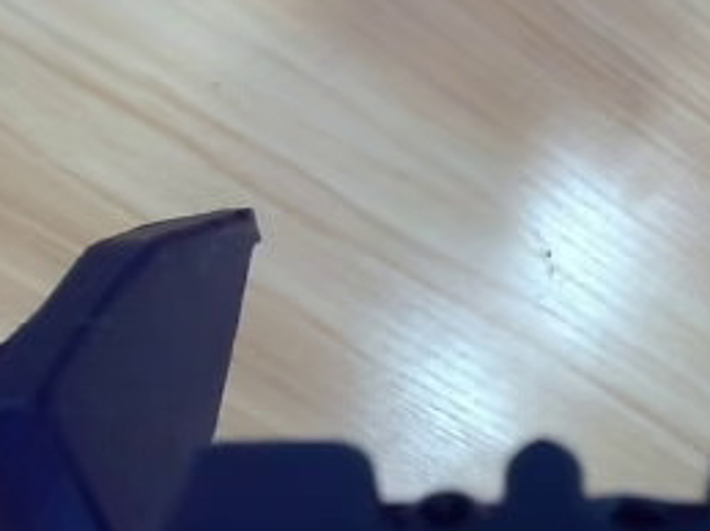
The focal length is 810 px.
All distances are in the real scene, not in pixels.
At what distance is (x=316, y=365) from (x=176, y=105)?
8.9 centimetres

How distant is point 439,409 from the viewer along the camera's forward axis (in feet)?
0.865

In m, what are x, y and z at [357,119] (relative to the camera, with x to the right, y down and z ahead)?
(0.001, -0.043, 0.246)

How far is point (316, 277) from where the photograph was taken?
260 mm

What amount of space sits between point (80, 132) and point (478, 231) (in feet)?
0.391

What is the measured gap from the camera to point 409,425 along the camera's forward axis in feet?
0.875

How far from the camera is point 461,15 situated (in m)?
0.234

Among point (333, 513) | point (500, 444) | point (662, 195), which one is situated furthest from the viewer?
point (500, 444)

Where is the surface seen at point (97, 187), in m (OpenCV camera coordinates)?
(-0.074, -0.023, 0.264)

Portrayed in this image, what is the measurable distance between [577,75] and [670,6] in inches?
1.32

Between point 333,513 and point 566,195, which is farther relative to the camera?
point 566,195

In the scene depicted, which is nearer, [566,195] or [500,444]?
[566,195]

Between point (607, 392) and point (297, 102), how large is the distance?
13.2 centimetres

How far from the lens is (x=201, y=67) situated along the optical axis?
0.822 feet

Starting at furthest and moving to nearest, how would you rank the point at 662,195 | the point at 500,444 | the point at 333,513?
the point at 500,444
the point at 662,195
the point at 333,513

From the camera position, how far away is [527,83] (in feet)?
0.771

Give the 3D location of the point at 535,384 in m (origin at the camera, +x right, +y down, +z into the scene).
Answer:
(0.057, 0.039, 0.257)

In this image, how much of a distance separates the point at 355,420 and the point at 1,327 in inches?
4.36

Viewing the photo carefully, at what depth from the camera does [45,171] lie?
0.872ft

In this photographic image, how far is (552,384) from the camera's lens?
256 millimetres

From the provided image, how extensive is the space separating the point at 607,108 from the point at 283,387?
5.27 inches

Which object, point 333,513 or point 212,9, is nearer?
point 333,513

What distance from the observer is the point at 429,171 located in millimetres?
246
